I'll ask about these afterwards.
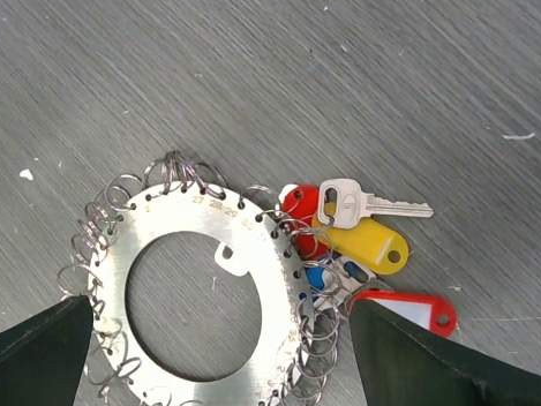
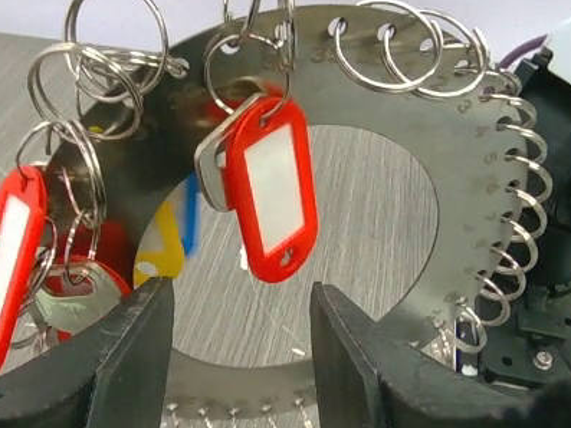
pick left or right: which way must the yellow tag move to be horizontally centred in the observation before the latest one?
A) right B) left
B
